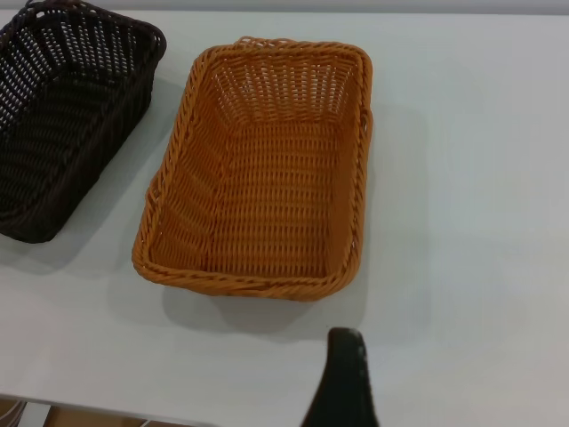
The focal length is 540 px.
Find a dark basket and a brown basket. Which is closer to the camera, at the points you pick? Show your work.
Dark basket: pixel (77, 61), depth ≈ 67.6 cm
Brown basket: pixel (253, 213), depth ≈ 54.7 cm
Depths: 54.7 < 67.6
Closer: brown basket
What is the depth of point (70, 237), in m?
0.573
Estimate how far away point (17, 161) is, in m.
0.621
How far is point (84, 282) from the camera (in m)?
0.543
